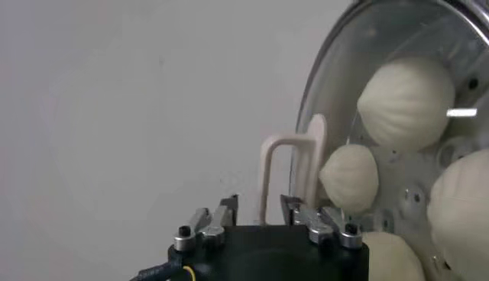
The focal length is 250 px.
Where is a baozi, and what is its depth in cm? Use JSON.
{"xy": [405, 103], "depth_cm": 19.7}
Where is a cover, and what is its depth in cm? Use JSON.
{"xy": [382, 38], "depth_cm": 23.3}
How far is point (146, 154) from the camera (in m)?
0.51
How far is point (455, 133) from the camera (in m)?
0.19
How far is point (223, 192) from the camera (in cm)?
52.3
